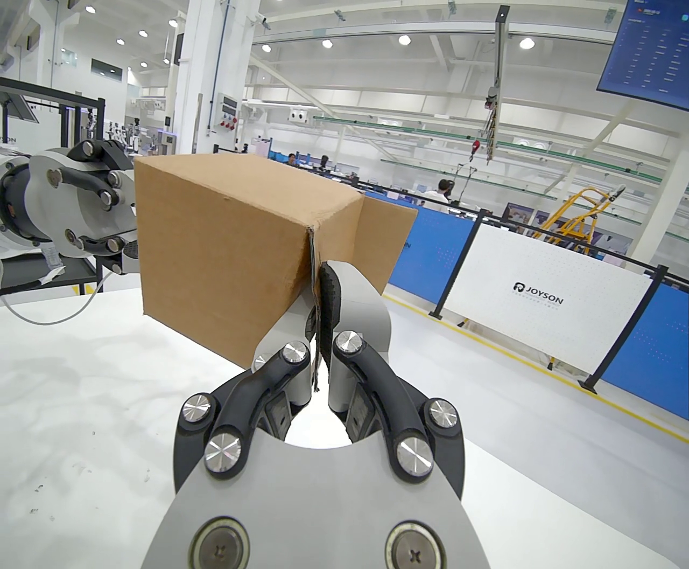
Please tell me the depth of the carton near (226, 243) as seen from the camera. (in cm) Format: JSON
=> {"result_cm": 11.1}
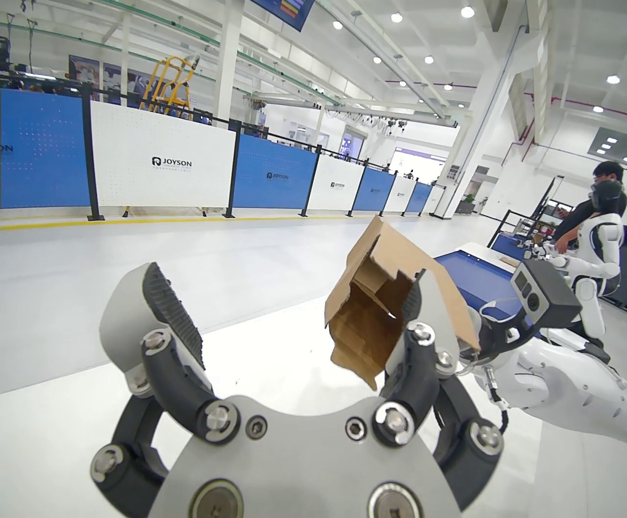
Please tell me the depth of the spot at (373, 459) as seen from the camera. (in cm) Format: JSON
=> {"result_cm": 5.1}
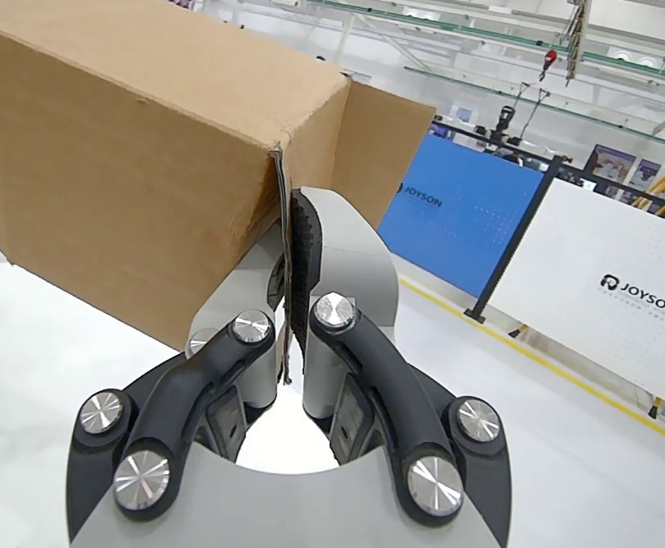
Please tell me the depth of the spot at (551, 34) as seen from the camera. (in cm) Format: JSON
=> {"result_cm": 451.0}
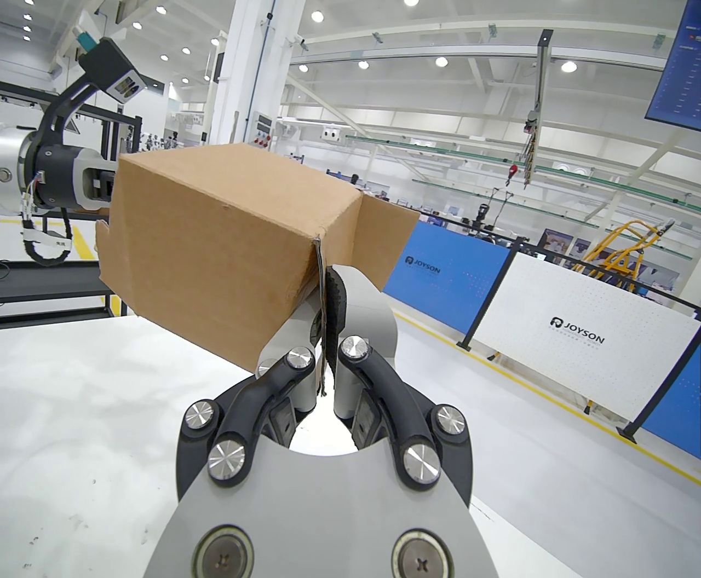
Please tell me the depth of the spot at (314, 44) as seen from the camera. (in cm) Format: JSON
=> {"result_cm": 461.1}
